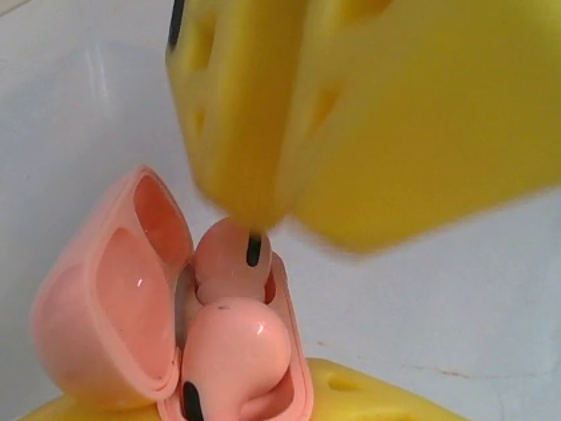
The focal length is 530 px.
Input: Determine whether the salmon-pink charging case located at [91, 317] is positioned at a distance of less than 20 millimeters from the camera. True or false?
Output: false
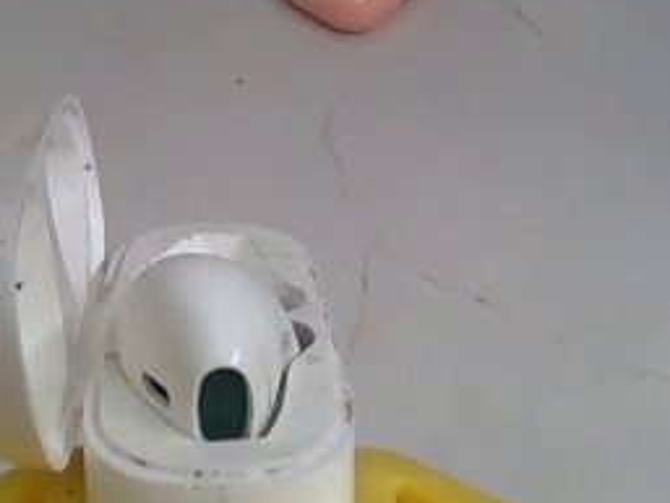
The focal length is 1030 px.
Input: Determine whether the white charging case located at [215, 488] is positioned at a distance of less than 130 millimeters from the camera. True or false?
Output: true
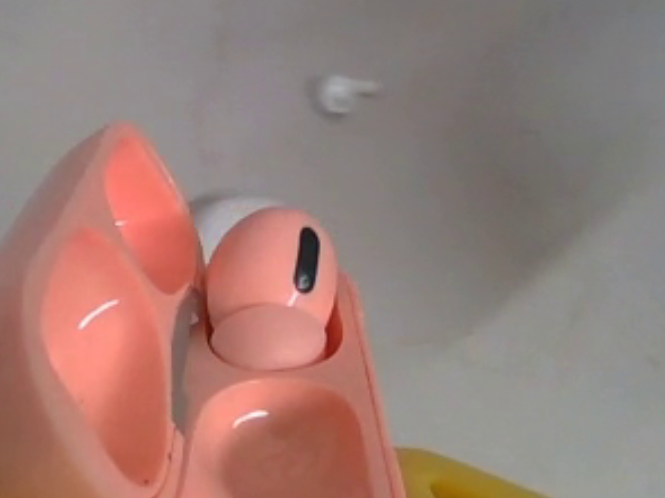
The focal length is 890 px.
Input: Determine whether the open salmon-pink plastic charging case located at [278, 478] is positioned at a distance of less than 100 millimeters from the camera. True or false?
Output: true
